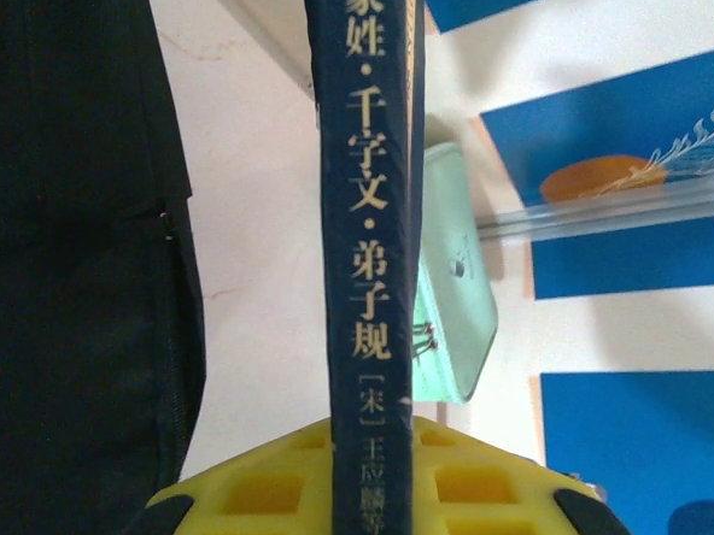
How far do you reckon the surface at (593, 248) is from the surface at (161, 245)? About 0.657 m.
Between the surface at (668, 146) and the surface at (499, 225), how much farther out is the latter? About 0.197 m.
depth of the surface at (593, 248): About 0.700 m.
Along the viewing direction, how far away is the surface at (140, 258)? About 0.212 m.
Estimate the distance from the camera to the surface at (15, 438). About 0.170 m.
